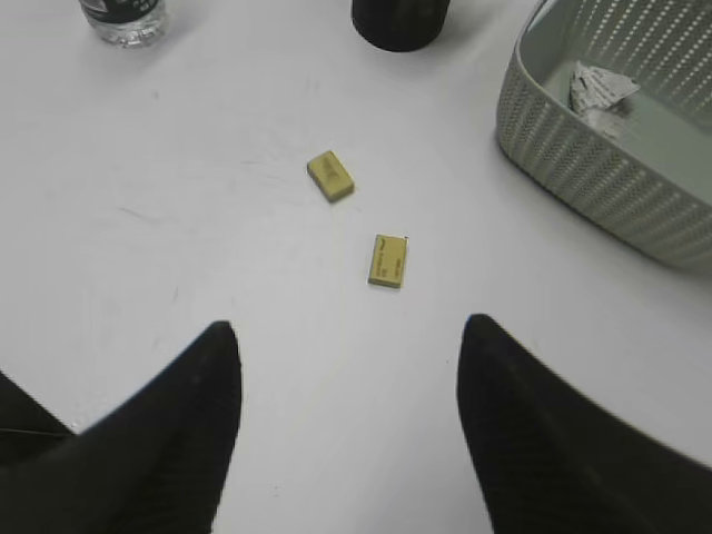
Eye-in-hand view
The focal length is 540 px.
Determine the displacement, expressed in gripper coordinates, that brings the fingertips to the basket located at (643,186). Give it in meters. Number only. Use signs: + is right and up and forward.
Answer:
0.170, -0.026, 0.196
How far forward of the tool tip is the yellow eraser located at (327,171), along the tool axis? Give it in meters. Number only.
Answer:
0.263
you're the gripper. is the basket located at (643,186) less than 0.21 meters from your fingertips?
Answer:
No
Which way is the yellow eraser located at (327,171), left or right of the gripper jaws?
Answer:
left
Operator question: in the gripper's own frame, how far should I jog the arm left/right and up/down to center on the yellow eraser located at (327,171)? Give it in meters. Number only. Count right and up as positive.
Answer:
-0.013, -0.035
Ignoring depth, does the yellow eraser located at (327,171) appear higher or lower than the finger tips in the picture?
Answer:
Higher
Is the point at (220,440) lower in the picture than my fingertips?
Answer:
Yes
